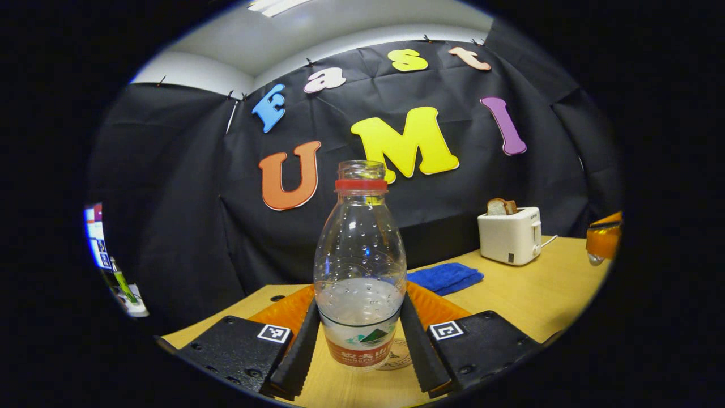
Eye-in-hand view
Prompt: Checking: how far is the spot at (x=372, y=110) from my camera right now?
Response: approximately 59.9 centimetres

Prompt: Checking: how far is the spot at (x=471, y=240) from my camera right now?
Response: approximately 54.5 centimetres

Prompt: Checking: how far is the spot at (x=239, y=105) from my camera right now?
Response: approximately 79.1 centimetres

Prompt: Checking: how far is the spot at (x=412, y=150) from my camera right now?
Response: approximately 56.4 centimetres

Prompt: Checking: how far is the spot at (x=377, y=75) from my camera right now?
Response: approximately 61.7 centimetres

